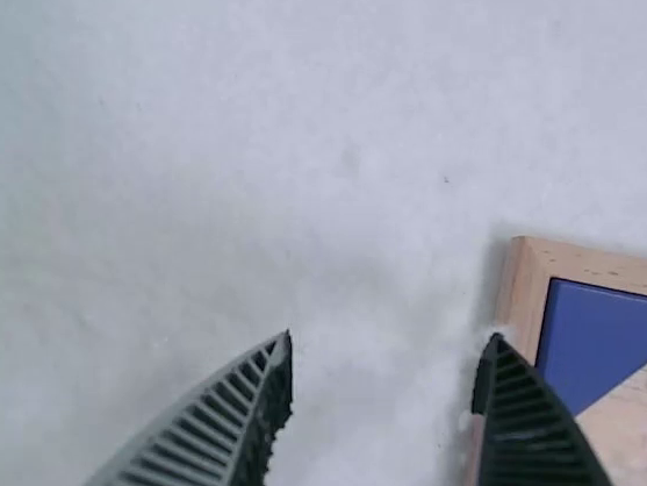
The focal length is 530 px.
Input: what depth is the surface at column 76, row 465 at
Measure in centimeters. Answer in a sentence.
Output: It's 13.6 centimeters away.
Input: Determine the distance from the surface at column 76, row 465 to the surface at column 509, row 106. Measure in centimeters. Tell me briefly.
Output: About 15.0 centimeters apart.
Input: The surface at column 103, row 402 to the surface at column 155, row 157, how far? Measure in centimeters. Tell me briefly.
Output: Approximately 6.6 centimeters.
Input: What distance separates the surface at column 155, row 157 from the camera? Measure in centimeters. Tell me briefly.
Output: Maybe 13.8 centimeters.
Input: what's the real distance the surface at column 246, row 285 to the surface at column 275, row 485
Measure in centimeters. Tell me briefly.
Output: 5.4 centimeters
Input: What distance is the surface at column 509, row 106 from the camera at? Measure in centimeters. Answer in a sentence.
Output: I'd say 14.7 centimeters.
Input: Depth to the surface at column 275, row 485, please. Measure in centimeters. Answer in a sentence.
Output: Its depth is about 14.0 centimeters.
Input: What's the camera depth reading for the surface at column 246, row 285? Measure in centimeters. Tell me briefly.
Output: Maybe 14.0 centimeters.
